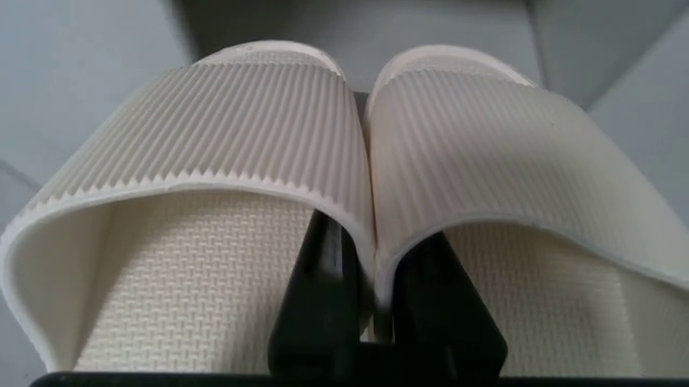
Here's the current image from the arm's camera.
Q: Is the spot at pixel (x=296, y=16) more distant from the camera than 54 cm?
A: No.
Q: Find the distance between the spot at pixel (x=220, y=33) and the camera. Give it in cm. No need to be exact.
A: 33 cm.
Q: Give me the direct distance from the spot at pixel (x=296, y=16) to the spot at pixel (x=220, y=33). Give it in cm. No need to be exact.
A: 7 cm.
